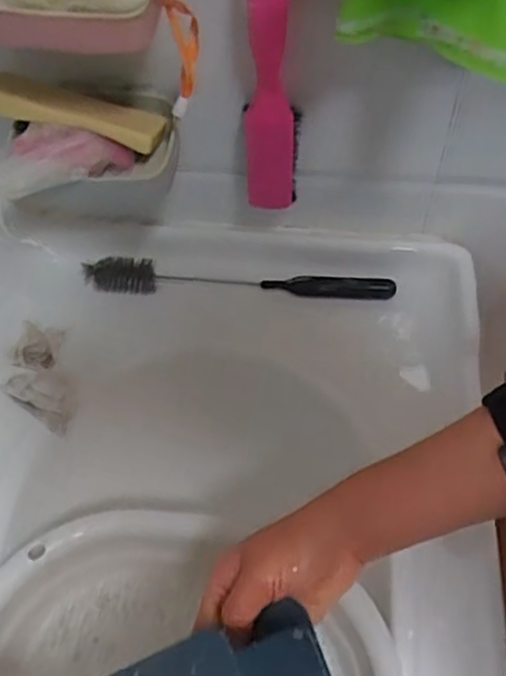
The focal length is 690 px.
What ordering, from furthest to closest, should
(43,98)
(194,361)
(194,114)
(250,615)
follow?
(194,361) → (194,114) → (43,98) → (250,615)

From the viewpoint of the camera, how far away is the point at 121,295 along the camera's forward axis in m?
0.654

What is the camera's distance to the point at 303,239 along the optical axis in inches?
25.96

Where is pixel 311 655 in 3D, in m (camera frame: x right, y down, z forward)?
(0.031, 0.165, 0.369)

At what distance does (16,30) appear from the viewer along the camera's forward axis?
1.305 feet

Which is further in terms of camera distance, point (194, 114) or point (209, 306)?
point (209, 306)

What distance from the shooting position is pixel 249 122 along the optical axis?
1.667 ft

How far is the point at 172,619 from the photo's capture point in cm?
56.0

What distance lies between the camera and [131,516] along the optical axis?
0.531 m

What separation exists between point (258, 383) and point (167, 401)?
87mm

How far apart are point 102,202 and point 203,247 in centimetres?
10.4

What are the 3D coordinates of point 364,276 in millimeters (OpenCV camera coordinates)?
(106, -58, 653)

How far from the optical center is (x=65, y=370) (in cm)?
61.5

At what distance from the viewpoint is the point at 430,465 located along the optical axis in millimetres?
412

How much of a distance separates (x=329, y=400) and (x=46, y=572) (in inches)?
10.61

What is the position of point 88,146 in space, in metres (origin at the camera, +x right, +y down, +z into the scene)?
(-0.118, -0.137, 0.485)

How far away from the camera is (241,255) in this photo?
2.162ft

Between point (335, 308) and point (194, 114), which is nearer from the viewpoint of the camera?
point (194, 114)

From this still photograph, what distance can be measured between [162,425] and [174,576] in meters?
0.138

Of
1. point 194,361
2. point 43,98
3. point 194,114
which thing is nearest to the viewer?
point 43,98

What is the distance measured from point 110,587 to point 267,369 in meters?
0.221

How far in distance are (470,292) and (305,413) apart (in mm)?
185
